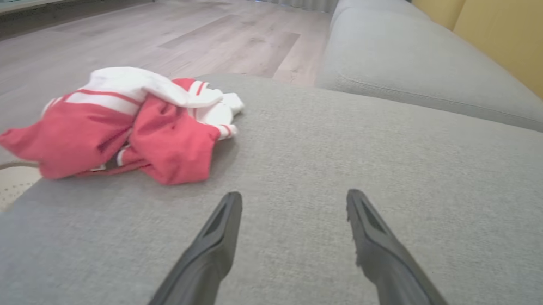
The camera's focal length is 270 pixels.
distance the surface at (144, 197) to the surface at (511, 26):
123.2 centimetres.
the surface at (298, 253) distance from viewpoint:
17.9 centimetres.
the surface at (321, 258)-the surface at (247, 51) closer to camera:
The surface at (321, 258).
the surface at (40, 225) distance from lens:
19.9 centimetres.
depth to the surface at (435, 258):
17.6 centimetres.
farthest of the surface at (511, 26) and the surface at (144, 197):
The surface at (511, 26).
